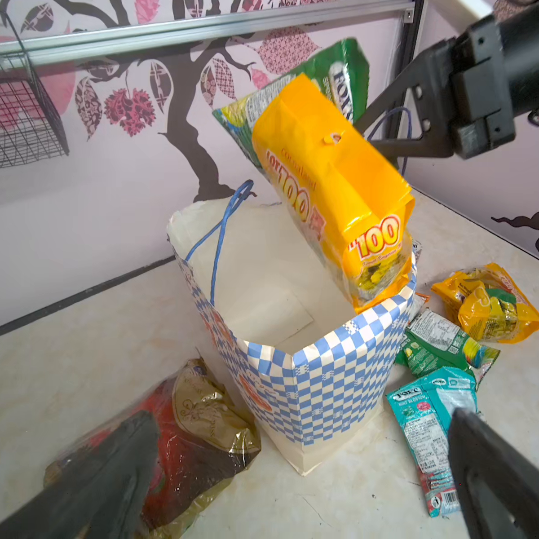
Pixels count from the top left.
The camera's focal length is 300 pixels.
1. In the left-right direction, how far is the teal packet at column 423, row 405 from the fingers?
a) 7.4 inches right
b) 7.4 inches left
a)
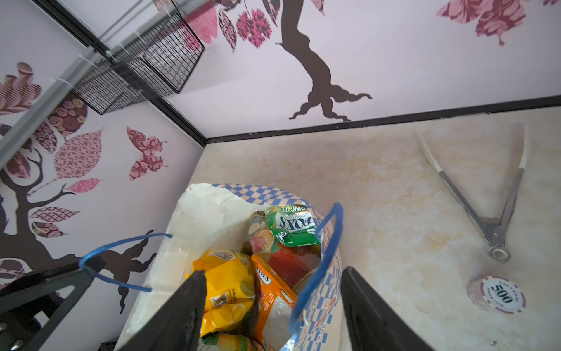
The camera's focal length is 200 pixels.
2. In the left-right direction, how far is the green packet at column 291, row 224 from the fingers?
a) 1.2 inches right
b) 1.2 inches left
a)
